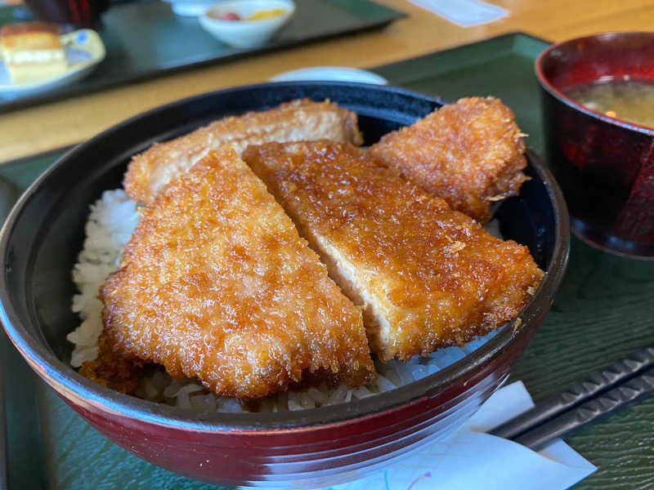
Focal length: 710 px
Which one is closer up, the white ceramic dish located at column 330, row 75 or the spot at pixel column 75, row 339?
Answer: spot at pixel column 75, row 339
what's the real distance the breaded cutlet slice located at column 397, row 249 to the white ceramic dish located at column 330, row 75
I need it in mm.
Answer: 196
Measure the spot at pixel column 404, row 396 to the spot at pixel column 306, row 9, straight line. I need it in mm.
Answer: 383
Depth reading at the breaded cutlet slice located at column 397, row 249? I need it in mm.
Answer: 179
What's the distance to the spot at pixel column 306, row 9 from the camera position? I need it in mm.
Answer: 478
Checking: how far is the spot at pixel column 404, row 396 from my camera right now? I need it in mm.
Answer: 146
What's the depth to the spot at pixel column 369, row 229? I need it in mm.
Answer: 183
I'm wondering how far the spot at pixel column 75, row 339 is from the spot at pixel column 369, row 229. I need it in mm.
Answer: 86
